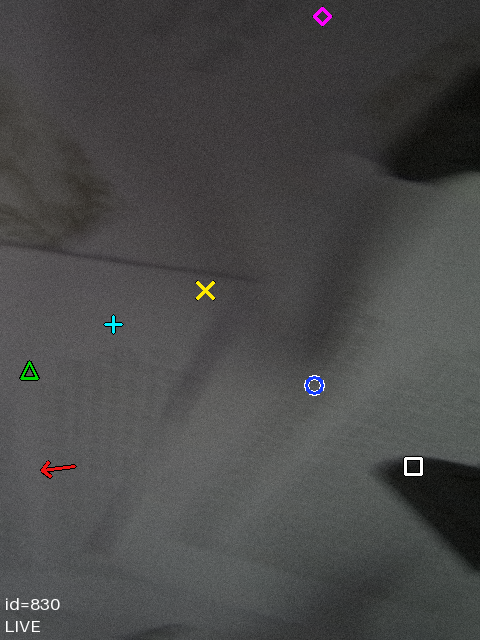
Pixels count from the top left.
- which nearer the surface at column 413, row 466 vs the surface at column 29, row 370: the surface at column 413, row 466
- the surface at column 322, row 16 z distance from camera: 8.5 centimeters
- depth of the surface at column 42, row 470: 14.8 centimeters
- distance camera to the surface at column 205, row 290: 11.4 centimeters
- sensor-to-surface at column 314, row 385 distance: 13.2 centimeters
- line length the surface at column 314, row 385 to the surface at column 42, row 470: 11.4 centimeters
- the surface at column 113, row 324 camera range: 11.8 centimeters
